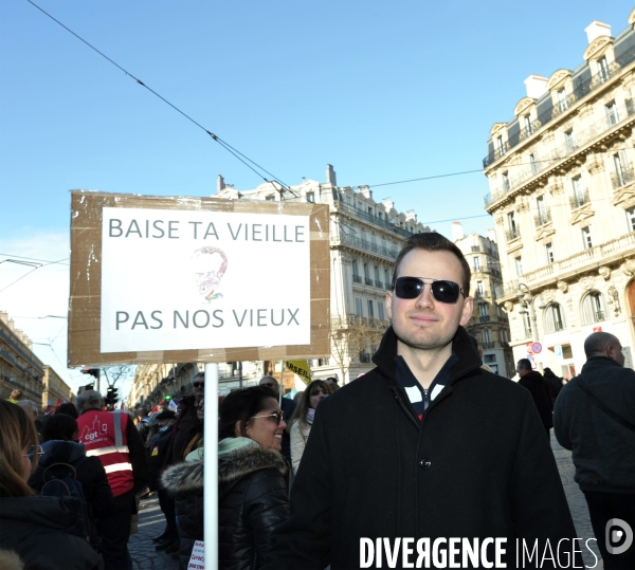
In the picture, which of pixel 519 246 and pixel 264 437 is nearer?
pixel 264 437

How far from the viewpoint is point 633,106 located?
27.4 m

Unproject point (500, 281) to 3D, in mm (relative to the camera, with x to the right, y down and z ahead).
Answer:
(22116, -385, 69250)

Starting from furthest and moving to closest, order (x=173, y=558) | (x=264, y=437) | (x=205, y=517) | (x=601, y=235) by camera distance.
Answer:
1. (x=601, y=235)
2. (x=173, y=558)
3. (x=264, y=437)
4. (x=205, y=517)

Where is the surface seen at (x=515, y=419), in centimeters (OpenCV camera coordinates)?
(61, 42, 177)

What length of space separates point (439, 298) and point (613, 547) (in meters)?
2.97

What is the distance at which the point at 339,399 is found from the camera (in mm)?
1921

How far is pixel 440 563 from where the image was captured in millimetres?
1629

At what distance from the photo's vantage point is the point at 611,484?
12.4 feet

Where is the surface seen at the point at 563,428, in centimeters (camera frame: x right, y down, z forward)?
(183, 107, 426)

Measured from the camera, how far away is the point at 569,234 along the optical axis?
104 ft

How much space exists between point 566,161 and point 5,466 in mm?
33479

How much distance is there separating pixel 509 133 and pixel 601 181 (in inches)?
358

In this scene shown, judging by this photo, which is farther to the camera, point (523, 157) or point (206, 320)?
point (523, 157)

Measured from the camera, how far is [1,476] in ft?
6.51

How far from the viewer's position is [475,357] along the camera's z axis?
6.17ft

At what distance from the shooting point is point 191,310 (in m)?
2.67

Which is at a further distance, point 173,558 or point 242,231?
point 173,558

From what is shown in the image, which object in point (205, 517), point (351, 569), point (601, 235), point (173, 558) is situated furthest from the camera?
point (601, 235)

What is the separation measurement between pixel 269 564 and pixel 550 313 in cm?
3442

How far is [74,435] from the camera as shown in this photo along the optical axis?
462 cm

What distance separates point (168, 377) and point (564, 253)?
5464 cm

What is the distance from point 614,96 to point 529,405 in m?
32.3
